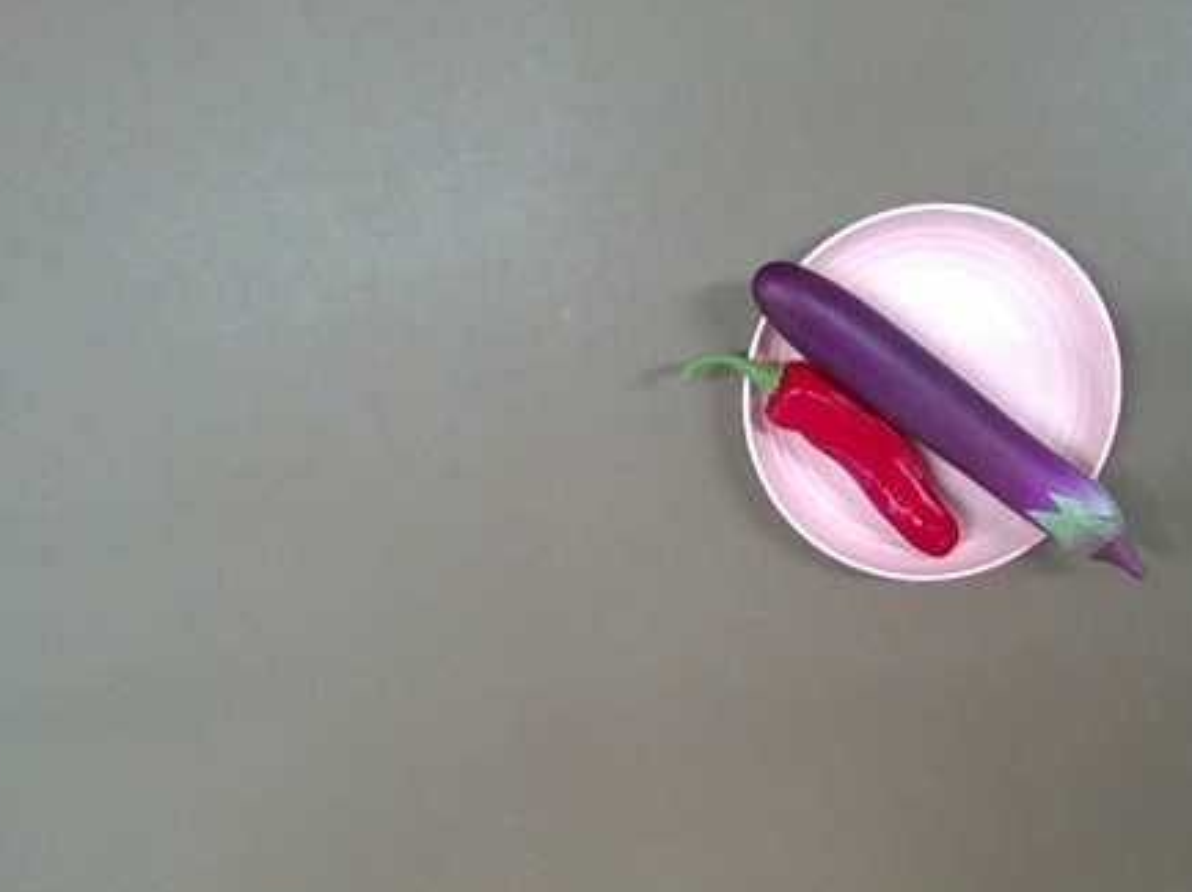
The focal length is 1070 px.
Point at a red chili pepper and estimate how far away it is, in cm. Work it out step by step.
Position in the image: (807, 403)
Edge pixels: (724, 353), (957, 524)
Size in the image = √((957 − 724)² + (524 − 353)²) = 289 px
Actual size ≈ 15.8 cm
Depth = focal length × actual size ÷ size in the image = 1070 × 15.8 ÷ 289 = 58.5 cm
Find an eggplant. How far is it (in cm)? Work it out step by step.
Position in the image: (857, 348)
Edge pixels: (757, 272), (1140, 560)
Size in the image = √((1140 − 757)² + (560 − 272)²) = 479 px
Actual size ≈ 24.8 cm
Depth = focal length × actual size ÷ size in the image = 1070 × 24.8 ÷ 479 = 55.4 cm
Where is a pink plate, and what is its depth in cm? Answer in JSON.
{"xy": [962, 276], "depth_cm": 56.5}
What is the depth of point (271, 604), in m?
0.648
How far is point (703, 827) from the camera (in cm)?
67.6
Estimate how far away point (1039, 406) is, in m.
0.581
